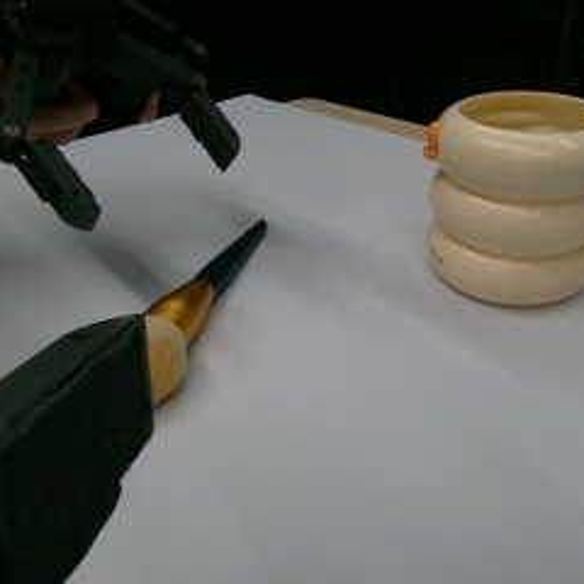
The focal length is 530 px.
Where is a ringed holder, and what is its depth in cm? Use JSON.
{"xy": [519, 203], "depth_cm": 26.6}
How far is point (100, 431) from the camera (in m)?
0.071
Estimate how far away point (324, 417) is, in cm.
24.1
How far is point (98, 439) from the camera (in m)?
0.071
